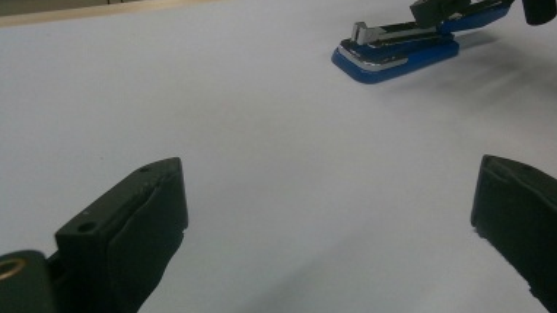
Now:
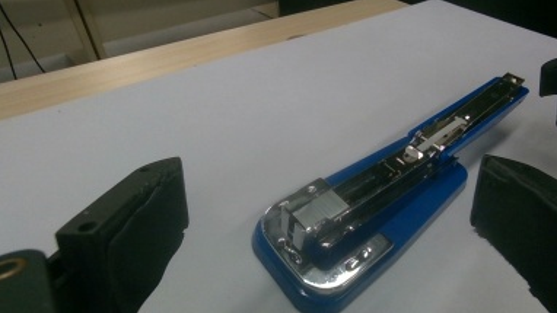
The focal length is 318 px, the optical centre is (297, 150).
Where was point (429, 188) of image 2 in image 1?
[432, 47]
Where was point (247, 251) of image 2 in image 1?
[327, 59]
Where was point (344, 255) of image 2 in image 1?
[380, 56]
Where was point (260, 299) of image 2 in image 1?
[335, 73]
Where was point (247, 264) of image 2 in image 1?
[328, 63]
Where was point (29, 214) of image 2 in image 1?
[214, 33]
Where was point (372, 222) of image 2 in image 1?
[397, 47]
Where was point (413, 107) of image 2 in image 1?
hidden
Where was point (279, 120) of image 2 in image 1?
[344, 16]
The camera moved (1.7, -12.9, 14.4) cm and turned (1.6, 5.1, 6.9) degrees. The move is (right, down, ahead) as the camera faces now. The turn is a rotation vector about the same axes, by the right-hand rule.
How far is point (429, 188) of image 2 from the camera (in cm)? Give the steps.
In image 1: (432, 47)
Lens distortion: small
Without the rotation = (432, 47) rotated by (-1.6, -5.1, -6.9) degrees = (387, 47)
Disparity in y = 47 − 188 = -141 px
Pixels from centre = 47 − 150 = -103 px
Depth = (focal length × move down − pixels from centre × move ahead) ÷ disparity = (318 × (-12.9) − (-103) × 14.4) ÷ (-141) = (-4102.2 − (-1483.2)) ÷ (-141) = -2619 ÷ (-141) = 18.6 cm
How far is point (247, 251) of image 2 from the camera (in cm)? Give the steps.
In image 1: (327, 59)
Lens distortion: small
Without the rotation = (327, 59) rotated by (-1.6, -5.1, -6.9) degrees = (288, 68)
Disparity in y = 68 − 251 = -183 px
Pixels from centre = 68 − 150 = -82 px
Depth = (focal length × move down − pixels from centre × move ahead) ÷ disparity = (318 × (-12.9) − (-82) × 14.4) ÷ (-183) = (-4102.2 − (-1180.8)) ÷ (-183) = -2921.4 ÷ (-183) = 16.0 cm
